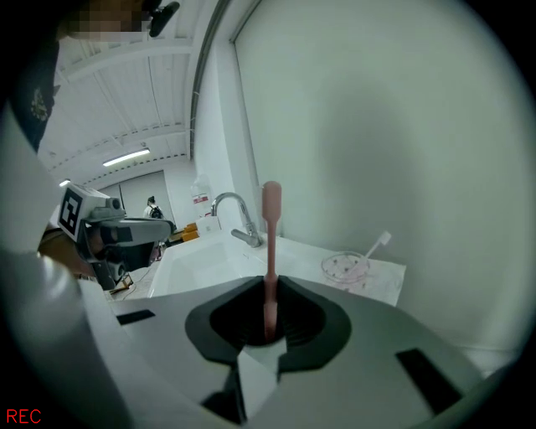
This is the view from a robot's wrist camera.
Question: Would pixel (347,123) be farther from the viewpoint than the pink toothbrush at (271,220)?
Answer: yes

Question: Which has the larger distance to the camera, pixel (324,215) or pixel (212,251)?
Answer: pixel (212,251)

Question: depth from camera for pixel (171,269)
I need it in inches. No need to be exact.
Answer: 19

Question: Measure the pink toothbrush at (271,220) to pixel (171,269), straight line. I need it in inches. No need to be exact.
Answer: 26

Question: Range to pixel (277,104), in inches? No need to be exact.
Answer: 19

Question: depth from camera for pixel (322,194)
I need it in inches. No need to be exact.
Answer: 17

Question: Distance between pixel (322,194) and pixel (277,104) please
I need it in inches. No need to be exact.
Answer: 18

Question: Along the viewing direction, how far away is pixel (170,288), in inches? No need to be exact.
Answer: 14

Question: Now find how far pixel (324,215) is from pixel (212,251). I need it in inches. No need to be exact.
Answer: 22

